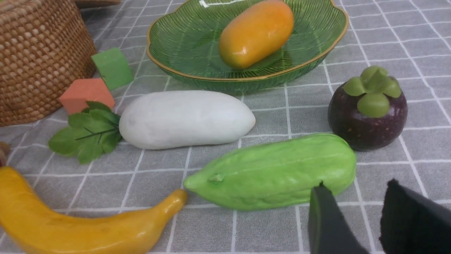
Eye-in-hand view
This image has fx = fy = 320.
Find the distance between the gourd and the camera. I need it in inches. Roughly is fine. Don't use digits.
Answer:
nine inches
What's the actual width across the gourd in inches? Roughly is fine. Don't use digits.
Answer:
two inches
Longest side of the gourd — how long in inches? Roughly is fine. Don't use digits.
Answer:
five inches
